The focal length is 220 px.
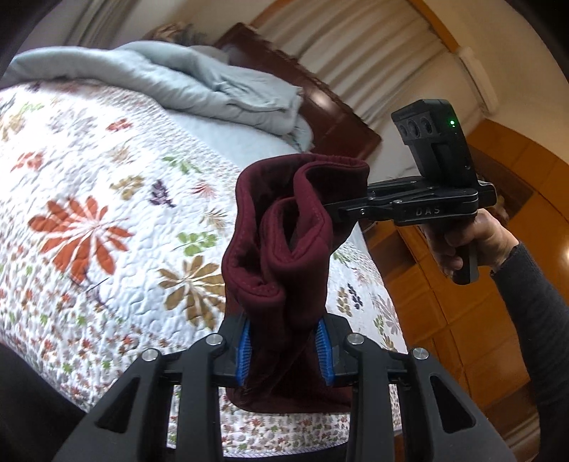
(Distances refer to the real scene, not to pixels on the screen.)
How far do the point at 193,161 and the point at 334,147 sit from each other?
152.3 cm

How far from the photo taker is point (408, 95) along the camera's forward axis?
145.7 cm

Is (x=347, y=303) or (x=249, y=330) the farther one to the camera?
(x=347, y=303)

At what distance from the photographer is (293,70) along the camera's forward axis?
1.430 metres

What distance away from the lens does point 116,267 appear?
0.783 ft

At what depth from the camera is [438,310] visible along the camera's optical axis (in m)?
1.277

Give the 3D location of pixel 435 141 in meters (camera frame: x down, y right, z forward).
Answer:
(-0.091, 0.137, 0.148)

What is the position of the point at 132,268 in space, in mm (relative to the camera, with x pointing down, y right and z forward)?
(37, -219, 259)

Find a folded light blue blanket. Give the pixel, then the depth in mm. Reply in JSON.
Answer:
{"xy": [221, 89], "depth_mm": 828}

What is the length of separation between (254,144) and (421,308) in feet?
5.293

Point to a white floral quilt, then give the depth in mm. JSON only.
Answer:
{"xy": [107, 199], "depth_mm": 280}

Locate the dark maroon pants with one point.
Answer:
(285,249)

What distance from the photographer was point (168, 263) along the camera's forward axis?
315 millimetres

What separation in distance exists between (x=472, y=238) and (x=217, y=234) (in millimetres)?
444

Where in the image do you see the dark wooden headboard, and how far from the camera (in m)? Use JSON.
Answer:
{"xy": [338, 121], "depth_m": 1.659}

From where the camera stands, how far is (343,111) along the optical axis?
5.293 ft

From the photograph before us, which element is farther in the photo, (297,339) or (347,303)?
(347,303)

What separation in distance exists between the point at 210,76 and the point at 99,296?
3.460 ft

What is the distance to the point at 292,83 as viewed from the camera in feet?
4.902

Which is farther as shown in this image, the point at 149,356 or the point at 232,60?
the point at 232,60

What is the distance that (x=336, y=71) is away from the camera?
1393 millimetres
